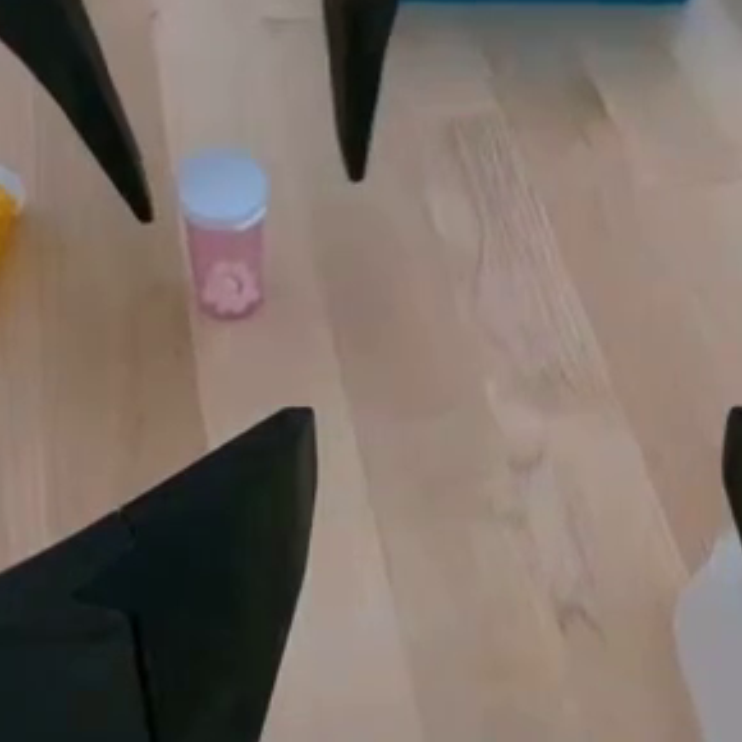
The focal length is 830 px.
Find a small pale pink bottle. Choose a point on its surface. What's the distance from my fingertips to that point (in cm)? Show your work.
Where the fingertips would meet: pixel (518, 437), depth ≈ 10.9 cm
Small pale pink bottle: pixel (221, 175), depth ≈ 23.9 cm
Forward = object depth − fingertip depth = 23.9 − 10.9 = 13.0 cm
Right of the fingertips ≈ -7.3 cm
Down from the fingertips ≈ -5.3 cm
Straight-line distance = √(forward² + right² + down²) = √(13.0² + (-7.3)² + (-5.3)²) = 15.8 cm
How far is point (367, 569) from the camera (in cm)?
24.7
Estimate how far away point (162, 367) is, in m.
0.270
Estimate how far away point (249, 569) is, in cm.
7.9
